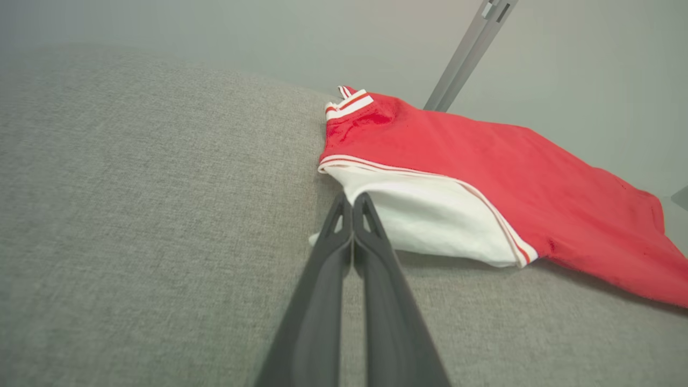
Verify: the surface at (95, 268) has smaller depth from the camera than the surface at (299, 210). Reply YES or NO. YES.
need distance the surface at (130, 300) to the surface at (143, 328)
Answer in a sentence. From the surface at (130, 300) to the surface at (143, 328) it is 0.6in.
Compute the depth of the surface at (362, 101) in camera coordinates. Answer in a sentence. Looking through the camera, the surface at (362, 101) is about 9.8in away.
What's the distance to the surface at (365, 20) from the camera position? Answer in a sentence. The estimated depth of the surface at (365, 20) from the camera is 19.7in.
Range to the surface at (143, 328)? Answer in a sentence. From the viewpoint of this photo, the surface at (143, 328) is 4.0in away.
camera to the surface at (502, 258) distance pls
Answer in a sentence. Along the camera's viewing axis, the surface at (502, 258) is 6.1in out.
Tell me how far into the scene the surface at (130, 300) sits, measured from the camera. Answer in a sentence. From the viewpoint of this photo, the surface at (130, 300) is 4.2in away.
